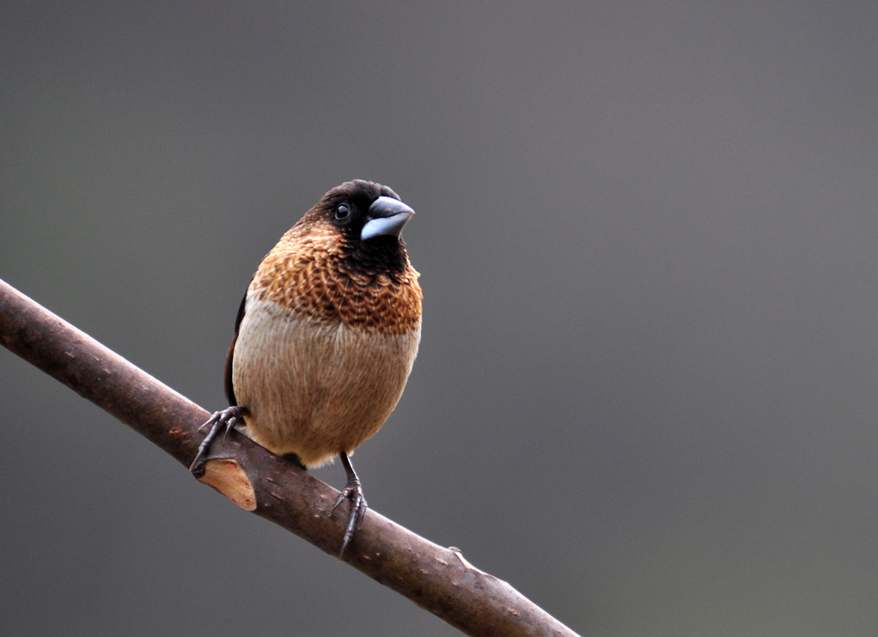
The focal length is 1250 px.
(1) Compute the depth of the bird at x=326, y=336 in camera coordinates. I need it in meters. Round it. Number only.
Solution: 0.31
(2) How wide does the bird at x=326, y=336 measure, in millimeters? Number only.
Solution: 46
